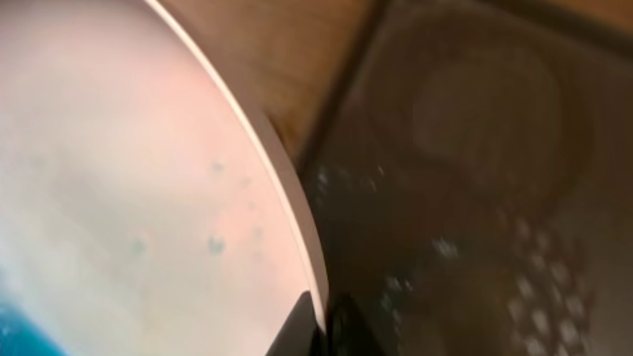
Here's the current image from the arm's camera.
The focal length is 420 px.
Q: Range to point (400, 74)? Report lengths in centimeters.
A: 32.0 centimeters
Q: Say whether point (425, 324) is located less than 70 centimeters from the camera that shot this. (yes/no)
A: Yes
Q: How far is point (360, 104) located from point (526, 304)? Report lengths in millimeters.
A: 184 millimeters
